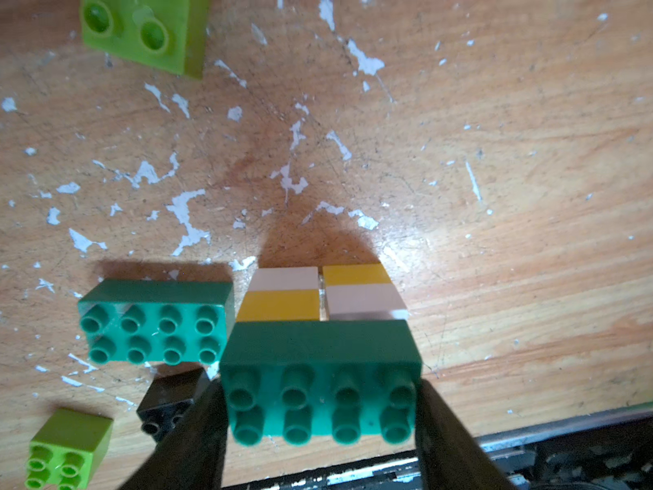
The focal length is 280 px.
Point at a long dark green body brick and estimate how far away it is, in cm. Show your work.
Pixel: (314, 378)
Edge pixels: (223, 384), (419, 382)
Size in pixels = sqrt((419 - 223)^2 + (384 - 382)^2) = 196 px
Physical size ≈ 6.1 cm
Depth = focal length * physical size / size in pixels = 280 * 6.1 / 196 = 8.7 cm
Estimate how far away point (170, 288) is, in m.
0.134
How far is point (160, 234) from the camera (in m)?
0.132
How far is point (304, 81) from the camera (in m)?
0.113
